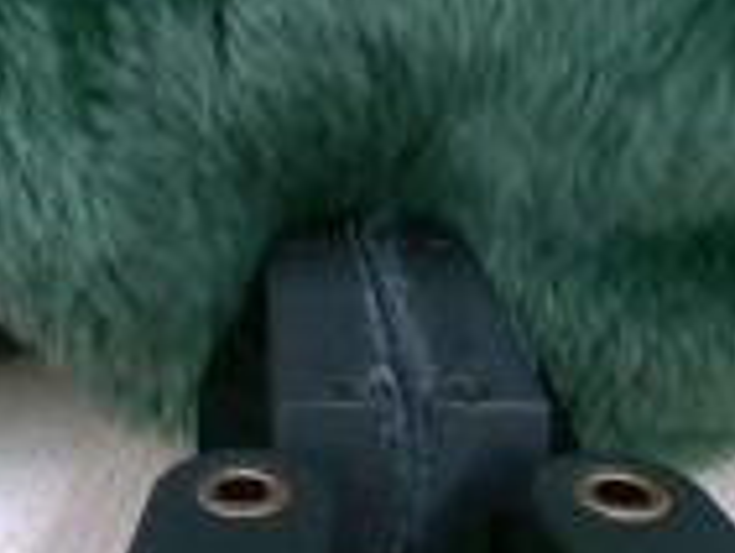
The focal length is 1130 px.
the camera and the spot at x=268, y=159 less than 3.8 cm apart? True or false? False
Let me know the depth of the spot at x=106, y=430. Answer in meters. 0.109 m
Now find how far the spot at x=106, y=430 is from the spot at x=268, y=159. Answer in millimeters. 40 mm
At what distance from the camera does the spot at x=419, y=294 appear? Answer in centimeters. 8.5 cm
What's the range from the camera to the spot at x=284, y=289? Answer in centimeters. 8.5 cm
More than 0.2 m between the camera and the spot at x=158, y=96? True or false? False
